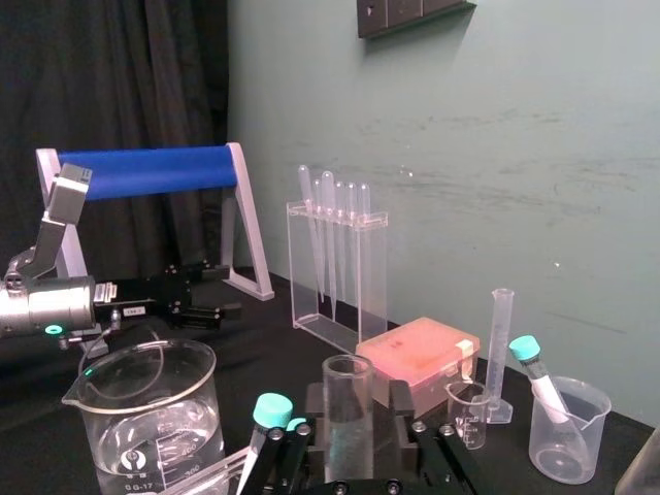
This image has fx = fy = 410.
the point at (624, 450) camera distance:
36 centimeters
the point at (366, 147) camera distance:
96 centimeters
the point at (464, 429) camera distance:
36 centimeters
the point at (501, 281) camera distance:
76 centimeters
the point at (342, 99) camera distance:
99 centimeters
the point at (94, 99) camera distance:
106 centimeters
